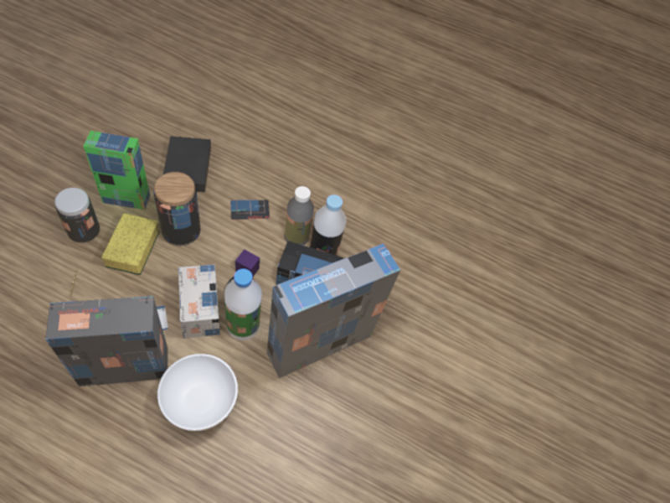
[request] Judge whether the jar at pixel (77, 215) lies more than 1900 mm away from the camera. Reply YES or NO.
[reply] NO.
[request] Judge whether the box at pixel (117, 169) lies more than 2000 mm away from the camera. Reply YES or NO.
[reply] NO.
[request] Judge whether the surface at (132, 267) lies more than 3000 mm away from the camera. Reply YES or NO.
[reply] NO.
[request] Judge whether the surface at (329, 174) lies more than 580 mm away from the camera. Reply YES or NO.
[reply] YES.
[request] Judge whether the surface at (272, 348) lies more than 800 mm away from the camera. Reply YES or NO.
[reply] YES.
